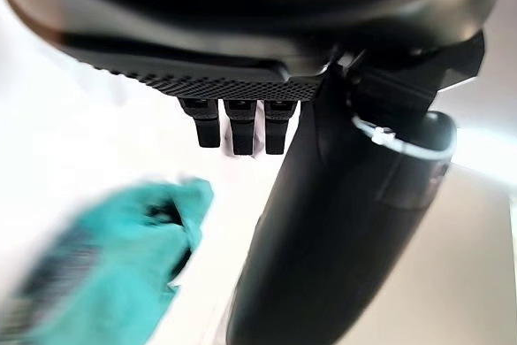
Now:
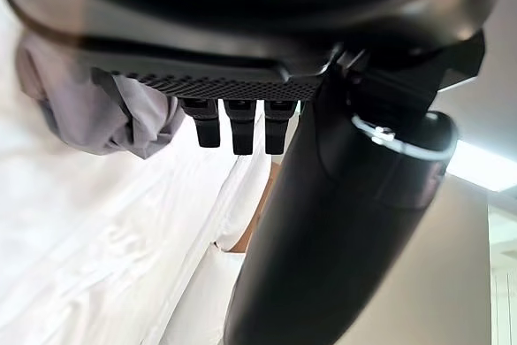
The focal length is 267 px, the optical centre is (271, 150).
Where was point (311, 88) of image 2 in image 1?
on the gripper
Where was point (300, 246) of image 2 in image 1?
on the gripper
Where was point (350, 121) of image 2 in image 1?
on the gripper
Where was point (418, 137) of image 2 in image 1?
on the gripper
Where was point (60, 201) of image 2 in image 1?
[238, 178]
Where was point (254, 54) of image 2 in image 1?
on the gripper
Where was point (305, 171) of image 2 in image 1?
on the gripper
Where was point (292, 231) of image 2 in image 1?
on the gripper
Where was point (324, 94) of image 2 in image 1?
on the gripper
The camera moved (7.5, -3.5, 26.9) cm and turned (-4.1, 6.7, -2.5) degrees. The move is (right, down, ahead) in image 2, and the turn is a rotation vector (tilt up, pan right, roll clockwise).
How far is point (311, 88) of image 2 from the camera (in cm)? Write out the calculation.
Match in image 1: it moves with the camera, so can't triangulate
Estimated depth ~ 8.2 cm
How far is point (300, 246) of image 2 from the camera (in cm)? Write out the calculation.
Match in image 1: it moves with the camera, so can't triangulate
Estimated depth ~ 7.1 cm
